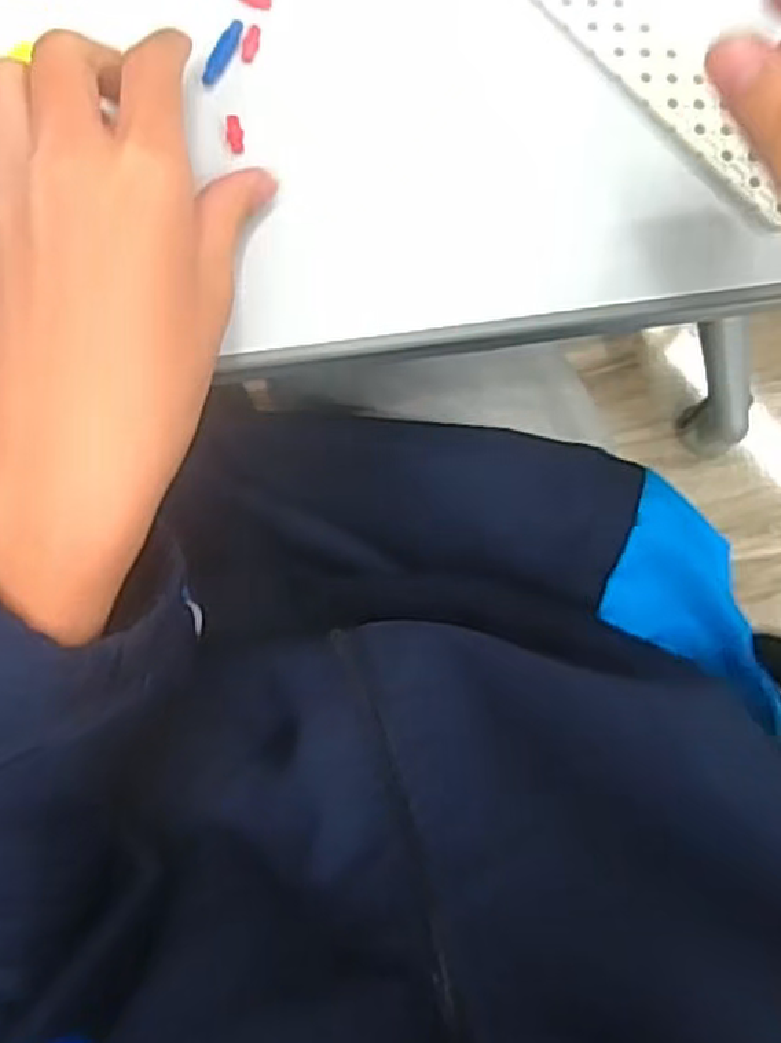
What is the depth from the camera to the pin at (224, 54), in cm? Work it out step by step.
Edges: (242, 22), (204, 88)
True size across the line of sight ≈ 2.6 cm
Apparent size = sqrt((242 - 204)^2 + (88 - 22)^2) = 76 px
Focal length ≈ 1010 px
Depth = focal length * true size / apparent size = 1010 * 2.6 / 76 = 34.6 cm
